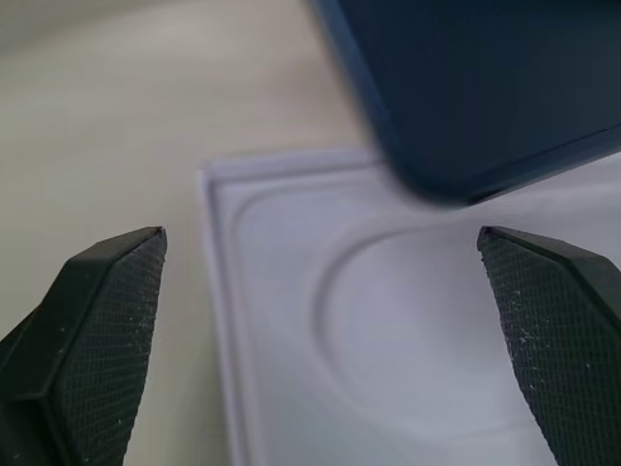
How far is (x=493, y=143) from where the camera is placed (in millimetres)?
99

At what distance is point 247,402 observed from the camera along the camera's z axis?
120 millimetres

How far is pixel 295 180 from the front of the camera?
0.158 metres

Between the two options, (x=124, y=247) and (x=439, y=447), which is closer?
(x=124, y=247)

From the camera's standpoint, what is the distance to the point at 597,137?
104 mm

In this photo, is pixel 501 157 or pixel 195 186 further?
pixel 195 186

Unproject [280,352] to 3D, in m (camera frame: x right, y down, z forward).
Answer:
(-0.008, 0.030, 0.128)

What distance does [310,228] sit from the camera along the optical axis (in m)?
0.150

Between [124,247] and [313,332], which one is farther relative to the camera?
[313,332]

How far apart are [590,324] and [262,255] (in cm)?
8.8

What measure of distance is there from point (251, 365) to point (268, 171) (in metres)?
0.062

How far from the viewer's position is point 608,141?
4.16 inches

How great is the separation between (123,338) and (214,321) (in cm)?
5.3

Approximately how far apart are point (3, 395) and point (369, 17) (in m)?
0.088

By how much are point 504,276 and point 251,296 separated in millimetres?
65

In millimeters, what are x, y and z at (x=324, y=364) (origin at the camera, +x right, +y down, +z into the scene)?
(3, 33, 130)

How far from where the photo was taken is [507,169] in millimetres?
100

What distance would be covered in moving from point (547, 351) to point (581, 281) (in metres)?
0.014

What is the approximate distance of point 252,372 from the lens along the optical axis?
0.124 m

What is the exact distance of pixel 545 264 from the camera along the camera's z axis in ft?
0.272

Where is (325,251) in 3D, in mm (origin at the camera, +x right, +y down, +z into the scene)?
(4, 5, 147)
